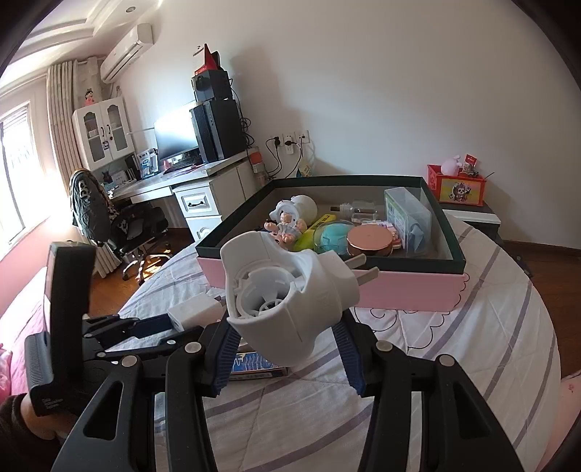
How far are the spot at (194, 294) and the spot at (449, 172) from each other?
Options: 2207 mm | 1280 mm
1280 mm
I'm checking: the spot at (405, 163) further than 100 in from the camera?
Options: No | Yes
No
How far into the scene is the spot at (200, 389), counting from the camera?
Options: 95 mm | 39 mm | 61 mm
61 mm
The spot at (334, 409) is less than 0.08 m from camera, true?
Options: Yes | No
No
